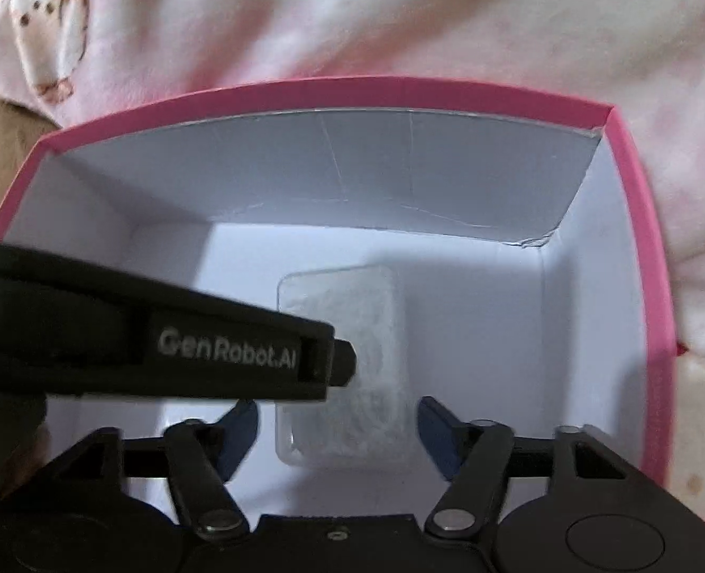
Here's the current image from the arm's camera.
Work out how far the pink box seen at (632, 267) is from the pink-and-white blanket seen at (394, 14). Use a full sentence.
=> From the pink box seen at (632, 267) to the pink-and-white blanket seen at (394, 14) it is 12.2 cm.
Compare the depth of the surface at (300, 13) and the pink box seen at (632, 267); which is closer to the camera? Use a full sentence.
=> For the surface at (300, 13) versus the pink box seen at (632, 267), closer to the camera is the pink box seen at (632, 267).
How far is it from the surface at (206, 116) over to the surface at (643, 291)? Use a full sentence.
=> As the crow flies, the surface at (206, 116) to the surface at (643, 291) is 17.2 cm.
